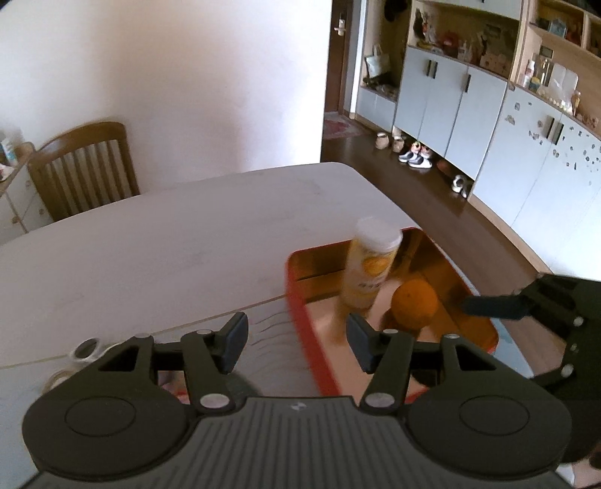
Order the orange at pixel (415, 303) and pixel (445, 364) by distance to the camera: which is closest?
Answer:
Pixel (445, 364).
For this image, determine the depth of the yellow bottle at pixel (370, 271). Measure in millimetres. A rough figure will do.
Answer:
275 mm.
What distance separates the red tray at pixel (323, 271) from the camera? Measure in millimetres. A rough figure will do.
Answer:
342 mm.
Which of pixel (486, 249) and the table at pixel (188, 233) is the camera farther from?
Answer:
Pixel (486, 249).
